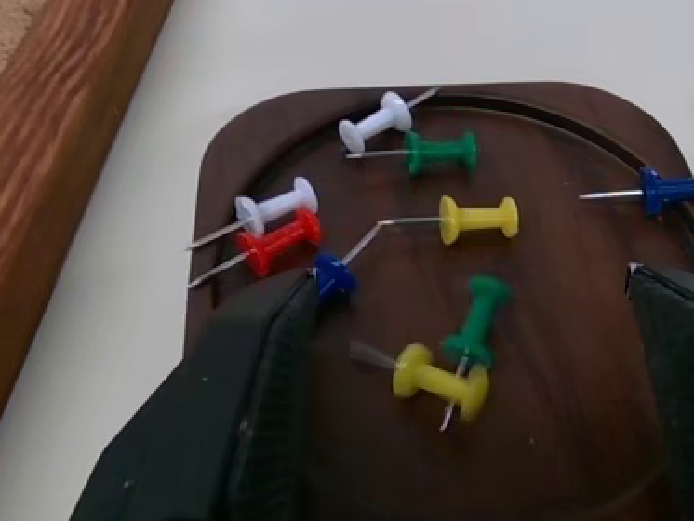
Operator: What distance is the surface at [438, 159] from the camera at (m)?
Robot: 0.147 metres
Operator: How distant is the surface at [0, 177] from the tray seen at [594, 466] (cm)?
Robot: 11.1 centimetres
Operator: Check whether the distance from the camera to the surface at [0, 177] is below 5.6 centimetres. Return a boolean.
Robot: false
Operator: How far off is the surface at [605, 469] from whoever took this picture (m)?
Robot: 0.107 metres
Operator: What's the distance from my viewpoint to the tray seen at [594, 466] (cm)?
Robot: 10.7 centimetres
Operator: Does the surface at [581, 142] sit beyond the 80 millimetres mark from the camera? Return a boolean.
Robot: true
